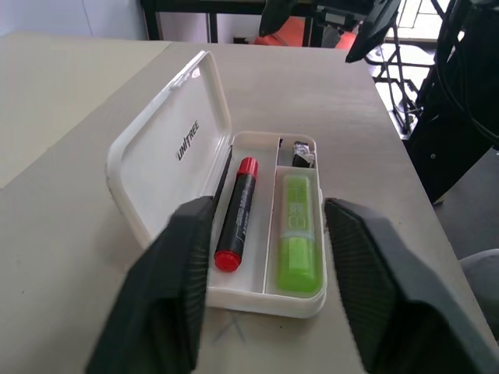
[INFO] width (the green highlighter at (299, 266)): 2.3 cm
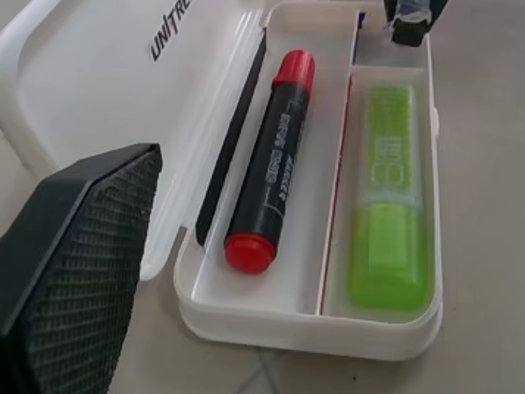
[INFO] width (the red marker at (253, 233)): 1.7 cm
